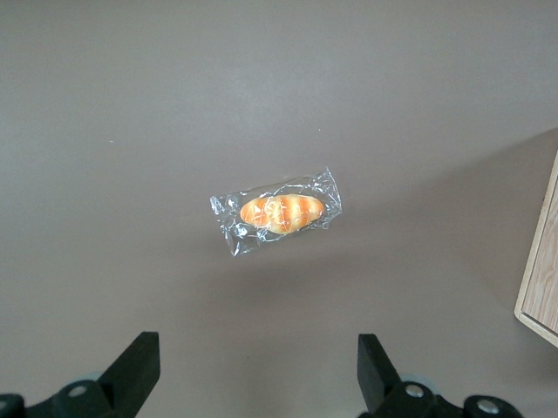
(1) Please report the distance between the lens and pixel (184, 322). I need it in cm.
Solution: 58.9 centimeters
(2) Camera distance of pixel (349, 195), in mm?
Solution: 556 millimeters
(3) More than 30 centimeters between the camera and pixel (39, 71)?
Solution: yes
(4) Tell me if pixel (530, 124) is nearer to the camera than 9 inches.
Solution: no
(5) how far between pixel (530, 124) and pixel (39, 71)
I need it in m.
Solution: 0.777 meters
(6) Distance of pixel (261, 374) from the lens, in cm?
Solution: 60.7 centimeters
